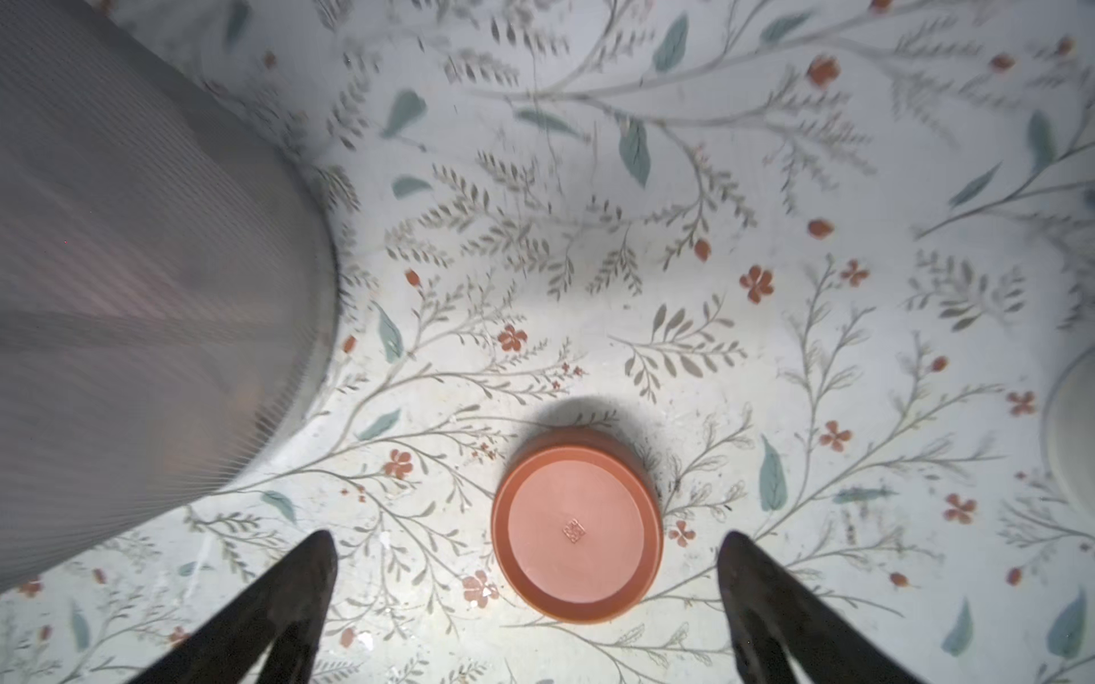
Jaw opening for the terracotta lid at pixel column 575, row 521?
A) 8.0 centimetres
B) 5.2 centimetres
C) 2.2 centimetres
D) 3.4 centimetres
=> A
Let me know the depth of the terracotta lid at pixel column 575, row 521.
A) 18.7 centimetres
B) 11.6 centimetres
C) 7.2 centimetres
D) 30.3 centimetres
=> A
